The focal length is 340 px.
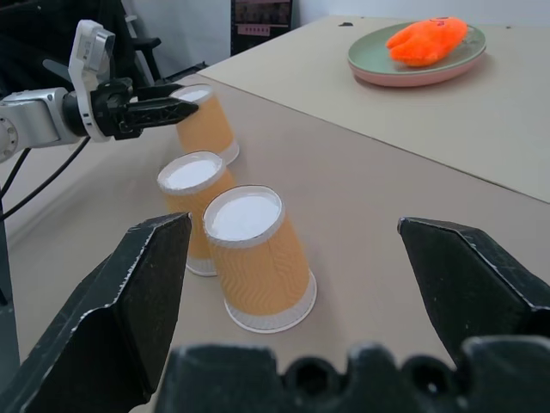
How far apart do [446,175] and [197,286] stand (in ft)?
0.813

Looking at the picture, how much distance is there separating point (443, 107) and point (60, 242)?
1.520ft

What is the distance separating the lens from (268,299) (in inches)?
8.60

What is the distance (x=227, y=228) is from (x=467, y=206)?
208 millimetres

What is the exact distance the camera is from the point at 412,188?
31.8 centimetres

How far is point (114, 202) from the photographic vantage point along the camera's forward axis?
0.398 m

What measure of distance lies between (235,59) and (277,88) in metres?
0.236

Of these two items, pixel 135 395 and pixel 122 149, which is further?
pixel 122 149

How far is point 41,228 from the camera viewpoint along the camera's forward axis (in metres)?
0.386

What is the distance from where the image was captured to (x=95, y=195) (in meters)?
0.417

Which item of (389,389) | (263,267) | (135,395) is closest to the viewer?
(389,389)

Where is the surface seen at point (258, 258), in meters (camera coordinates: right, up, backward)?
(-0.007, -0.032, -0.199)

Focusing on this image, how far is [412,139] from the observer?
0.376 m

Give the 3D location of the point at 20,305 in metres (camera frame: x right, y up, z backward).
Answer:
(-0.222, -0.090, -0.300)

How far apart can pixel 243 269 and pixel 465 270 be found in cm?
14.6

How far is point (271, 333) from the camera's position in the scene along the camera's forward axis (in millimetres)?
233

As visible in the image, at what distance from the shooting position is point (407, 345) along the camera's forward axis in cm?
20.9

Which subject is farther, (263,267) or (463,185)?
(463,185)

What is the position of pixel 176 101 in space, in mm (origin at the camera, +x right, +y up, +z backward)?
(-98, 106, -356)

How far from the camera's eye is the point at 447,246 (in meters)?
0.078

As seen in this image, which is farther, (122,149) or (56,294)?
(122,149)

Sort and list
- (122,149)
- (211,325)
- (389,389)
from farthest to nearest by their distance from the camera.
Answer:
(122,149), (211,325), (389,389)

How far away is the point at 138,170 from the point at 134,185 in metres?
0.033
